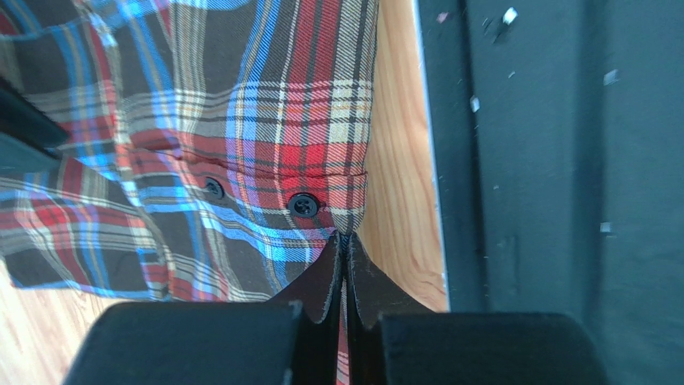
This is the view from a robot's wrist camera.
[request] What depth would a depth sensor at the camera report for the spot at pixel (160,284)?
[reply] ~28.6 cm
[request] What depth would a depth sensor at the camera report for the black mat at (562,160)?
[reply] ~18.2 cm
[request] What depth would a depth sensor at the camera report for the spot at pixel (228,208)?
[reply] ~19.6 cm
[request] What depth would a depth sensor at the camera report for the spot at pixel (78,131)?
[reply] ~25.2 cm
[request] What depth would a depth sensor at the camera report for the spot at pixel (216,64)?
[reply] ~17.6 cm
